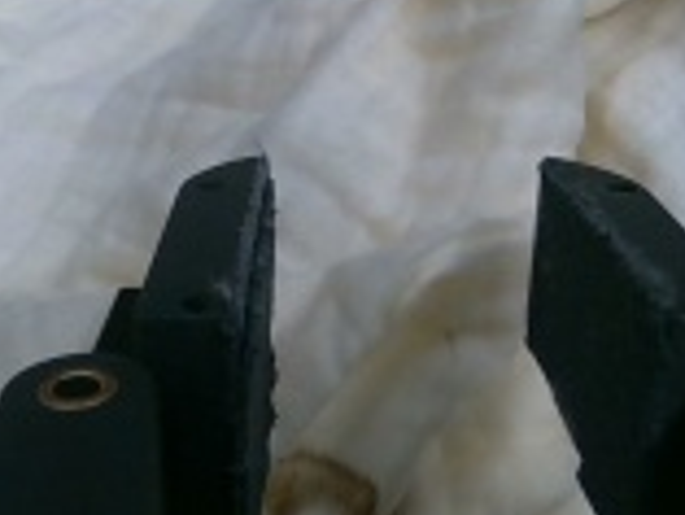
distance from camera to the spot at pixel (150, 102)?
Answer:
Approximately 7.4 inches.
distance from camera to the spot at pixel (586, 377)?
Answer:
Approximately 3.4 inches.
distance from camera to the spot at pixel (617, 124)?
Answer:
Approximately 5.1 inches.
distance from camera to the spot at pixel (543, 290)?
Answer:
Approximately 3.9 inches.
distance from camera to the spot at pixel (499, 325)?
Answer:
Approximately 4.5 inches.
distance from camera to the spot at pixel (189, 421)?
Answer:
Approximately 2.9 inches.
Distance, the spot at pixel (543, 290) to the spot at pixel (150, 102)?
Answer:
Approximately 4.4 inches.
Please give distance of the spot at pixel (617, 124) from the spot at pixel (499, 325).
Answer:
Approximately 1.4 inches.
